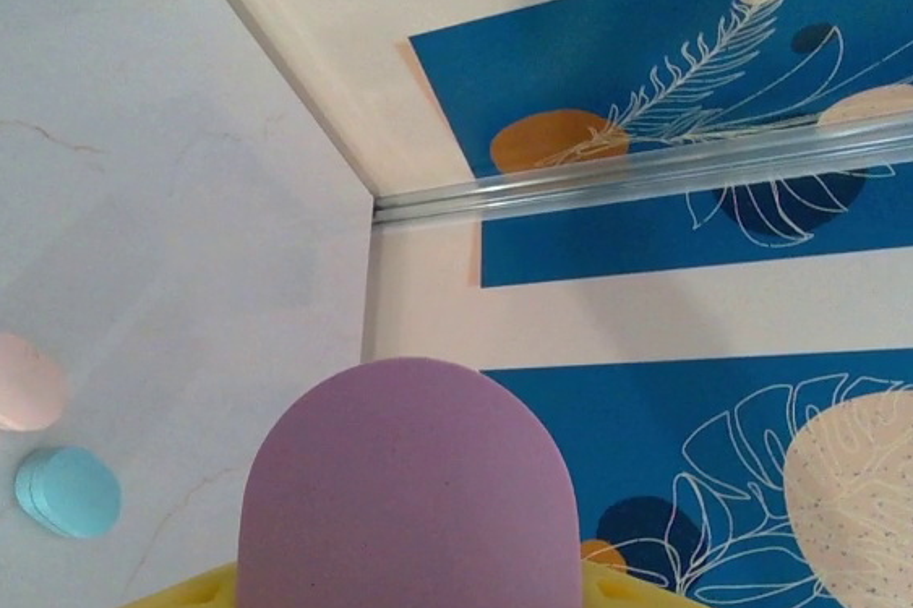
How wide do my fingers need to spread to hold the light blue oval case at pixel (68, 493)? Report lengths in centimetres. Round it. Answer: 6 cm.
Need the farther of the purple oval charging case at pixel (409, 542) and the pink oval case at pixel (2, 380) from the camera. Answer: The pink oval case.
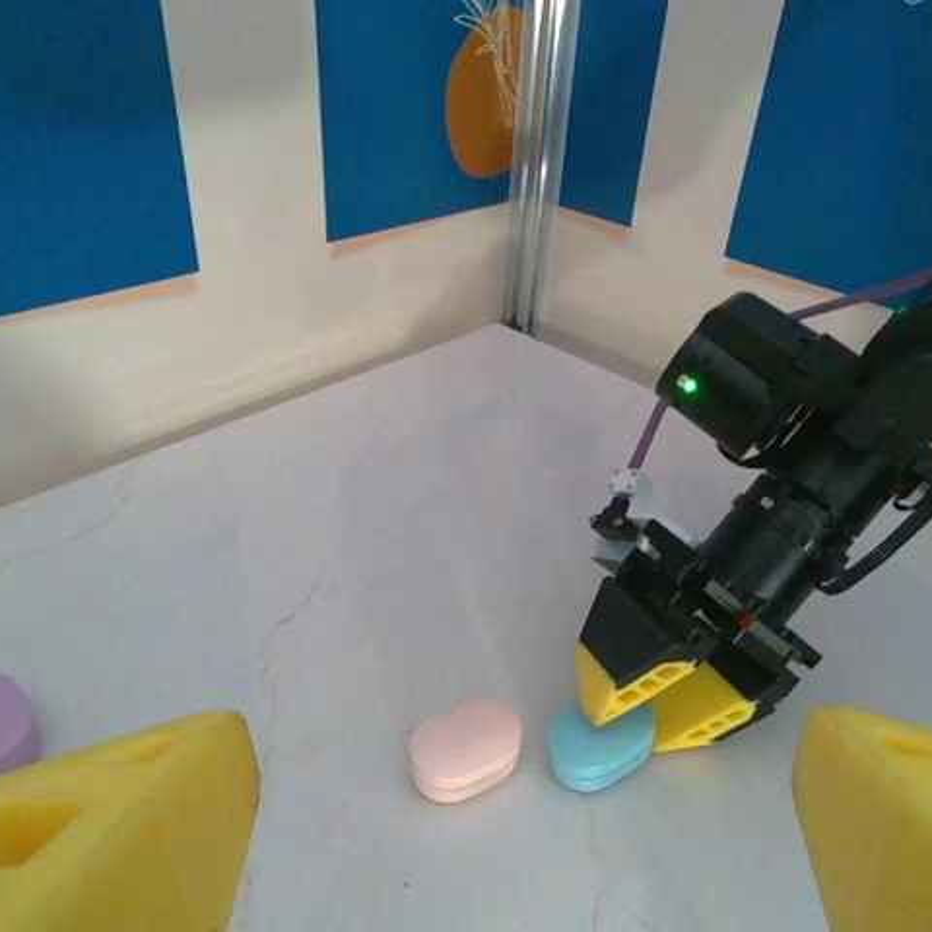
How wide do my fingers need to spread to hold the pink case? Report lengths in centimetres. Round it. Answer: 6 cm.
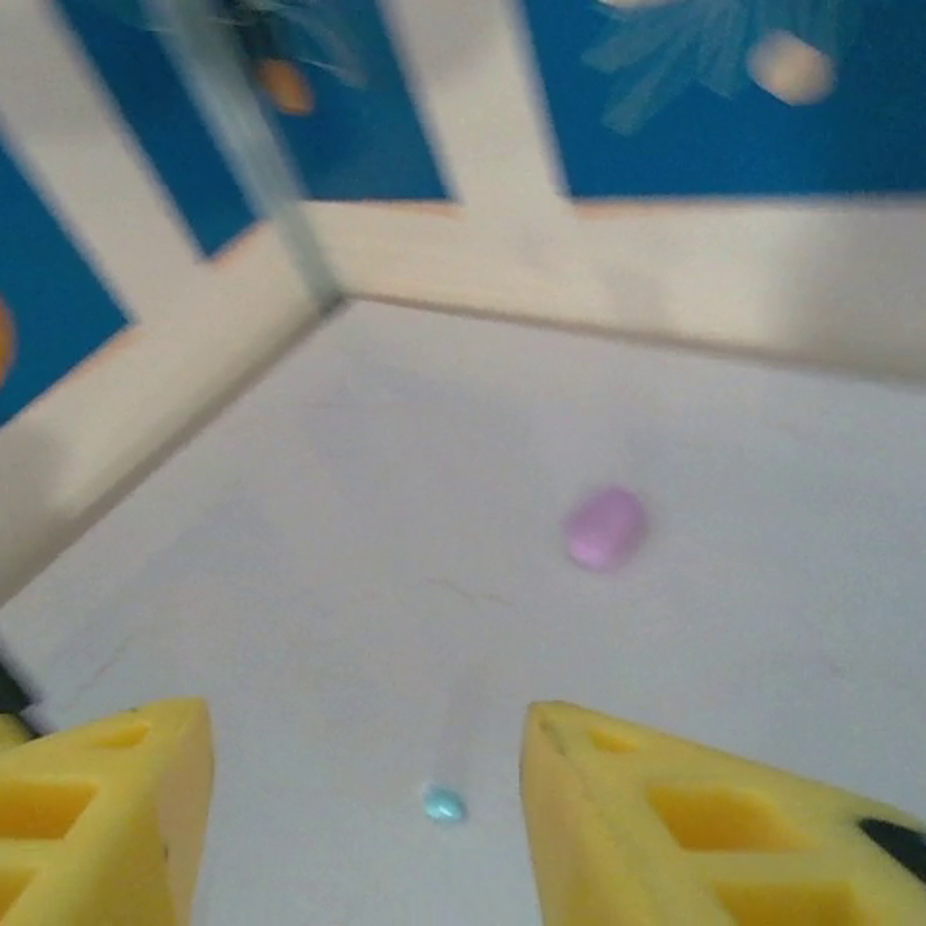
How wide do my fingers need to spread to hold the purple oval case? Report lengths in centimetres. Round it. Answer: 6 cm.
